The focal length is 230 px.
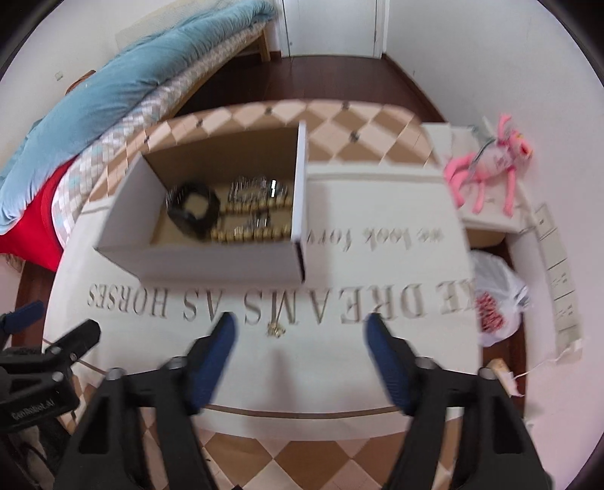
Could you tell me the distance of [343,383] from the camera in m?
0.155

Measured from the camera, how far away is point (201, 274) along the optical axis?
0.180 m

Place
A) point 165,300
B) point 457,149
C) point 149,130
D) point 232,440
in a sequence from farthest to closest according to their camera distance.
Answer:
point 457,149 → point 149,130 → point 165,300 → point 232,440

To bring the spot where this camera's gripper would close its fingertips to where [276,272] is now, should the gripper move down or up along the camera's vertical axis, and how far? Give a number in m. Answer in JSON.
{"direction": "up", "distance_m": 0.024}

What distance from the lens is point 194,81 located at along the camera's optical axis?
0.564 metres

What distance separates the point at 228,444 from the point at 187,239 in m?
0.196

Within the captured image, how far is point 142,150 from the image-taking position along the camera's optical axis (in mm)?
315

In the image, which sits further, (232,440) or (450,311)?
(450,311)

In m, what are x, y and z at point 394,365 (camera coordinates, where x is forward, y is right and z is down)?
(0.078, 0.037, 0.042)

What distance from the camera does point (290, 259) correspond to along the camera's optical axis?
150 millimetres

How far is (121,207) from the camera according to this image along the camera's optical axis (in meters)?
0.173

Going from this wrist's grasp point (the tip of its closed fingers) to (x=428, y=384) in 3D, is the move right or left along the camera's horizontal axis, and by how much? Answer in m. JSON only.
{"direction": "right", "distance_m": 0.043}

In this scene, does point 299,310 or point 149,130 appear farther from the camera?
point 149,130

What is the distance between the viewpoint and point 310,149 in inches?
10.28

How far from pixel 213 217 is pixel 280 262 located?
0.318ft

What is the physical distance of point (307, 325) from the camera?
0.579 ft

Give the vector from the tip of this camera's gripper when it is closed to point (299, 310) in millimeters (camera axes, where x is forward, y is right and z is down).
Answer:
(53, -1, 7)

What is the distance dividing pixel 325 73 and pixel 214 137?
1.671 m

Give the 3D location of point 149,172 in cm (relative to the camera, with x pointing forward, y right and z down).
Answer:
(21.0, -16.8, -9.4)

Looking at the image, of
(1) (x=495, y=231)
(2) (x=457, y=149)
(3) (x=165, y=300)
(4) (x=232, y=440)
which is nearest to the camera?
(4) (x=232, y=440)

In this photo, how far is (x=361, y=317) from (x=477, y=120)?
989 millimetres

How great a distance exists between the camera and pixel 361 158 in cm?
25.0

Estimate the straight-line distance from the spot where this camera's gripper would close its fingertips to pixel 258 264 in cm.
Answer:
5.1

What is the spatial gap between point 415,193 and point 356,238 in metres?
0.092

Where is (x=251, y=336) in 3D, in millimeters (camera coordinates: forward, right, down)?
(175, -38, 64)

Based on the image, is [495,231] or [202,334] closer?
[202,334]

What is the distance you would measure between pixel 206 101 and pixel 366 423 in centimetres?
174.7
